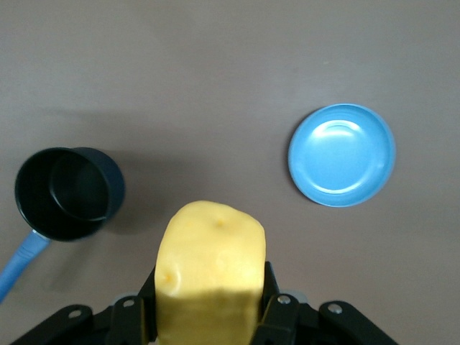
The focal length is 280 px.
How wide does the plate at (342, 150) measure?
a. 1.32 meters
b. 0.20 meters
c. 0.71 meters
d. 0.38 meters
b
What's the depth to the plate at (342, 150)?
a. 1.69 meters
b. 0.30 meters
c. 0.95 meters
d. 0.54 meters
d
